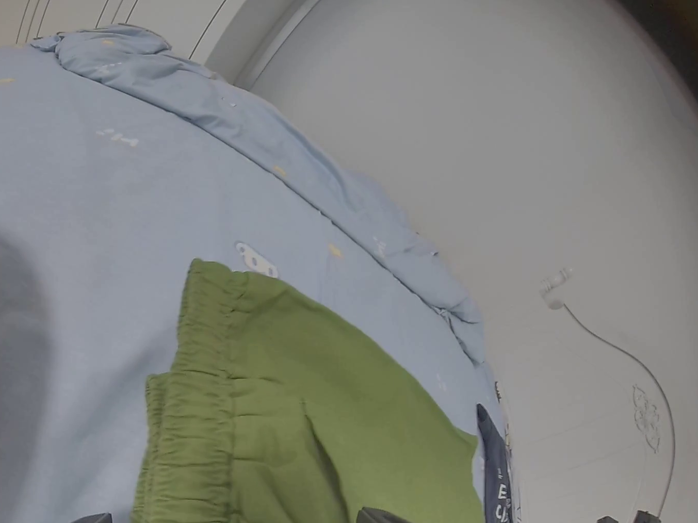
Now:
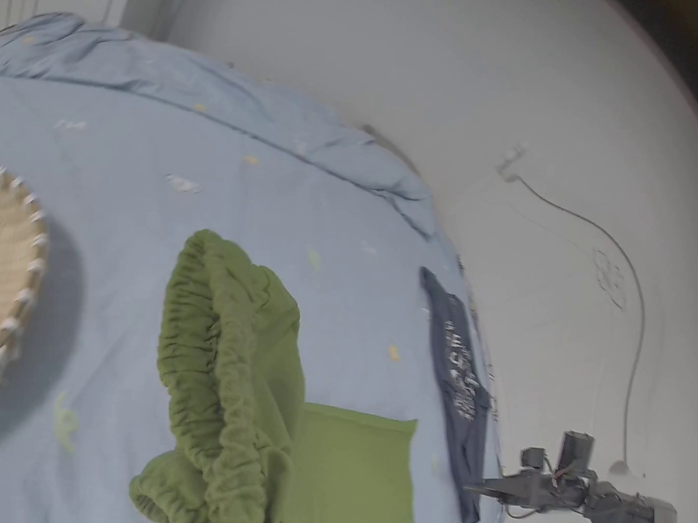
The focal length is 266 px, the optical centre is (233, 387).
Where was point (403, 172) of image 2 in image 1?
[464, 292]
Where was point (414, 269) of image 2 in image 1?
[471, 406]
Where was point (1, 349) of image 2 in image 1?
moved
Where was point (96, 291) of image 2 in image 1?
[65, 450]
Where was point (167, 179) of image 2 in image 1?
[236, 247]
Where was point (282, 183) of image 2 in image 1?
[366, 289]
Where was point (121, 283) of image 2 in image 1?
[122, 441]
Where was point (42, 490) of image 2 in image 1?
out of view
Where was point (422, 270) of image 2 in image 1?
[478, 408]
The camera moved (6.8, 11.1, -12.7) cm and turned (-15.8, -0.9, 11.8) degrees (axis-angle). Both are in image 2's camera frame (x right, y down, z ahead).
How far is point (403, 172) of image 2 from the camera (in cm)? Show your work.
Same point in image 1: (464, 292)
Lens distortion: too large to triangulate
Depth by eye ≈ 60.3 cm
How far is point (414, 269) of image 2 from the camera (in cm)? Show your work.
Same point in image 1: (471, 406)
Lens distortion: too large to triangulate
Depth by eye ≈ 59.1 cm
